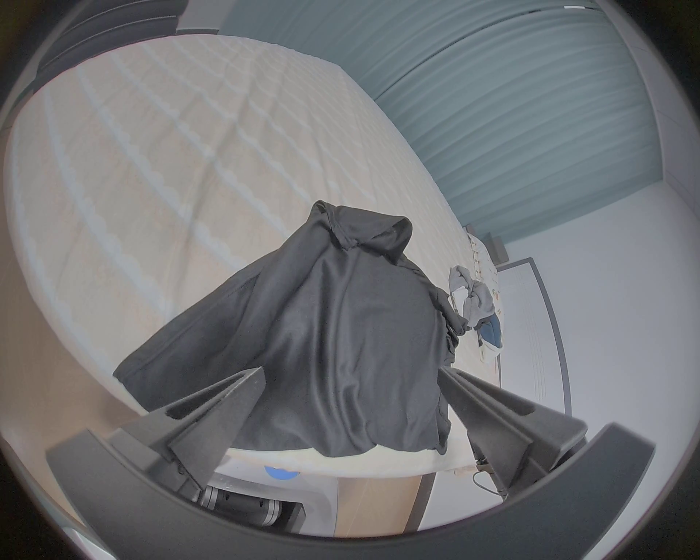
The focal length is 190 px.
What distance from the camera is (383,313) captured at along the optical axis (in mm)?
310

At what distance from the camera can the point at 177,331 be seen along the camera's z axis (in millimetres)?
121

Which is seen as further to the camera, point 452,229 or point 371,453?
point 452,229

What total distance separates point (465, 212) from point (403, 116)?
0.959 meters

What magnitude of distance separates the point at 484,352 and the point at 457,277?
0.402 meters

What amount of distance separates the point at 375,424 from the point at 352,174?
1.482 feet

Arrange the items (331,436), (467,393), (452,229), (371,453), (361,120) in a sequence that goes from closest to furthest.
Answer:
(467,393) → (331,436) → (371,453) → (361,120) → (452,229)

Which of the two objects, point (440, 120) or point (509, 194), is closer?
point (440, 120)

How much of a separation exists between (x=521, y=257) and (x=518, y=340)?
0.811 m

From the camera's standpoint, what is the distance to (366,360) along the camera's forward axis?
25.2 cm

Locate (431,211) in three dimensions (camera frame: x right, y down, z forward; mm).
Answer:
(349, -293, 741)

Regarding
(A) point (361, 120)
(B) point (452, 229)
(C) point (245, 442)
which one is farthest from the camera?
(B) point (452, 229)

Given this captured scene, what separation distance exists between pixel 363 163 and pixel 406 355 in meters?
0.448

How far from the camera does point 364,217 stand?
0.275 m

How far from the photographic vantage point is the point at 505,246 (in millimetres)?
1520

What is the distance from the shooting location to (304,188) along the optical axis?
0.885 feet

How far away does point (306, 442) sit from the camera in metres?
0.155

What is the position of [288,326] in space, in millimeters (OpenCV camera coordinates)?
(-63, 49, 190)

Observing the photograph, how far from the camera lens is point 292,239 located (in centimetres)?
20.9

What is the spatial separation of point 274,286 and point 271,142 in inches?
9.39

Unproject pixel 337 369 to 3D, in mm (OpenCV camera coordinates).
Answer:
(-14, 107, 215)

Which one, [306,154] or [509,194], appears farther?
[509,194]

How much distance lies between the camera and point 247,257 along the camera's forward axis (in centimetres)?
18.5
